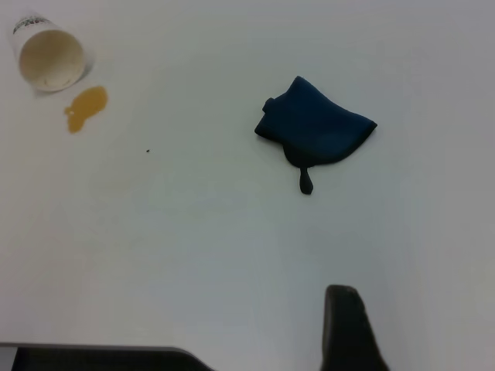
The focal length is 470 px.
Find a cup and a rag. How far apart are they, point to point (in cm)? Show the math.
Cup: at (49, 56), depth: about 63.9 cm
Rag: at (314, 130), depth: about 58.3 cm
Gap in the image plane: about 36.5 cm
Depth gap = 63.9 - 58.3 = 5.6 cm
Total distance = sqrt(gap in the image plane^2 + depth gap^2) = sqrt(36.5^2 + 5.6^2) = 36.9 cm
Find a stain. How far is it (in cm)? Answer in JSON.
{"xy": [86, 108], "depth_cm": 64.3}
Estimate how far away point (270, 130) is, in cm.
57.8
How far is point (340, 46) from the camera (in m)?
0.674
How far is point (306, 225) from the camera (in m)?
0.528
